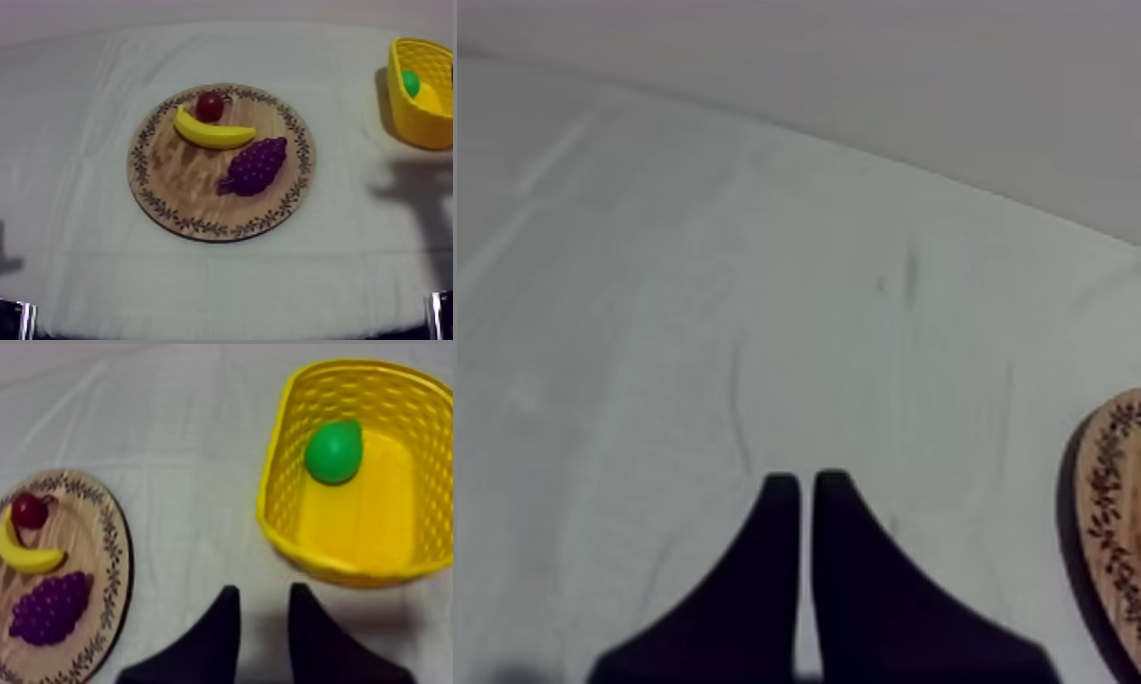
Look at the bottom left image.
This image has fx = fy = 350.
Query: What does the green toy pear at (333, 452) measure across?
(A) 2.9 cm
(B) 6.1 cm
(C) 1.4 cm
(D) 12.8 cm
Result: B
